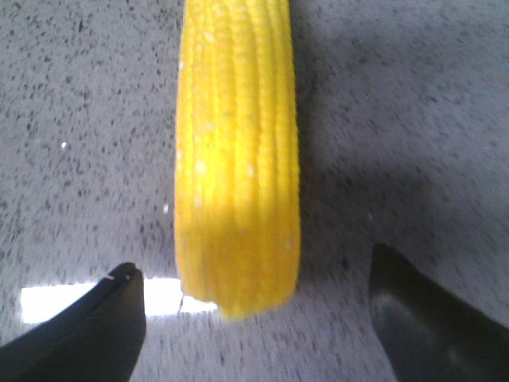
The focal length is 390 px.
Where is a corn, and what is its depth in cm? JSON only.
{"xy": [237, 220], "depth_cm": 14.3}
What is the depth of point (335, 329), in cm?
18.4
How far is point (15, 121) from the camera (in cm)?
18.8
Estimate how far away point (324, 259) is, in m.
0.186
